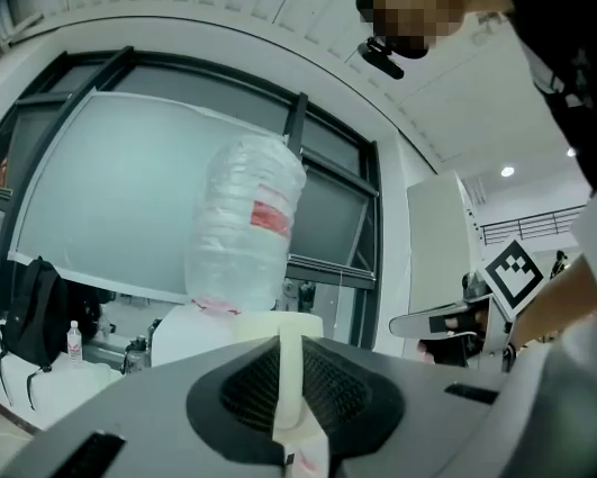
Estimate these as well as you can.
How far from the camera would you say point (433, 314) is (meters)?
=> I'd estimate 0.159 m.
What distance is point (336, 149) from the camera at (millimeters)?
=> Somewhere near 1601 mm.
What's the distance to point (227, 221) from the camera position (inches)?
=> Maybe 12.7 in.
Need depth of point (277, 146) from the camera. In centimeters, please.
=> Close to 40.3 cm.
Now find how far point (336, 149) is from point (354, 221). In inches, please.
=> approx 29.6 in
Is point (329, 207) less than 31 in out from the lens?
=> no
